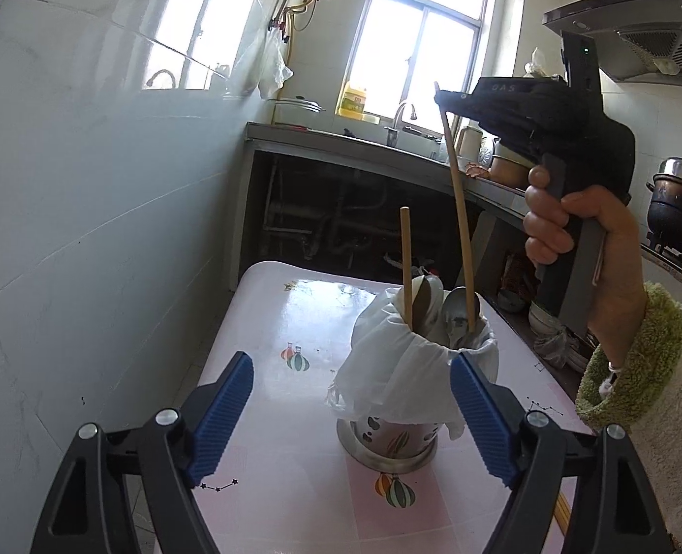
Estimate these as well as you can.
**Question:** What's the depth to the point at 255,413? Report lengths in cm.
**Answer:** Somewhere near 29.8cm.

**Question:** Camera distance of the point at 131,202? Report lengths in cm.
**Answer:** 42.3cm, roughly.

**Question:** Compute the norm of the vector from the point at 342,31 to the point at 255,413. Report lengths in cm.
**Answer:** About 184.0cm apart.

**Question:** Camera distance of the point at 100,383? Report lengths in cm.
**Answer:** About 37.2cm.

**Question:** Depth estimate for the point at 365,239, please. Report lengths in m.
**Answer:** 1.605m from the camera.

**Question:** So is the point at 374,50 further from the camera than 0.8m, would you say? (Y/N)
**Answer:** Y

